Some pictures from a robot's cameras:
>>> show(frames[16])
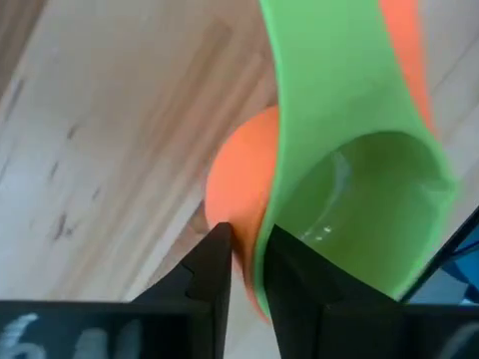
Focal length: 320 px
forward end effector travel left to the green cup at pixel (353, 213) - 0.032 meters
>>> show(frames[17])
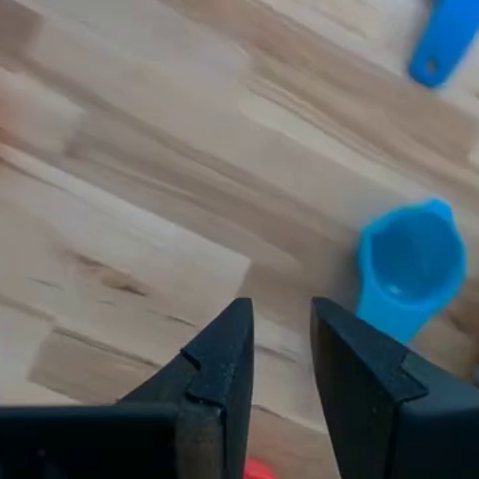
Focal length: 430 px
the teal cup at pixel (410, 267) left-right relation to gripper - right
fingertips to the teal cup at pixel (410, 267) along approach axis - 0.180 meters
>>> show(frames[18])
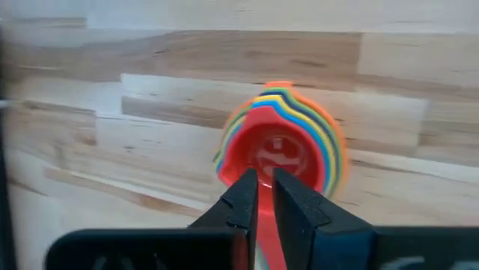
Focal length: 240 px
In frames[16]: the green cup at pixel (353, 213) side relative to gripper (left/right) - right
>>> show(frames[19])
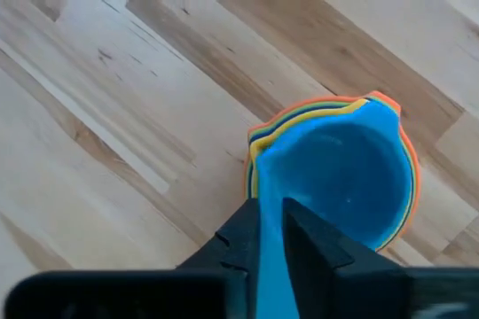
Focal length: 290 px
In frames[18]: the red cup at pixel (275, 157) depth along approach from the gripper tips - 0.044 meters
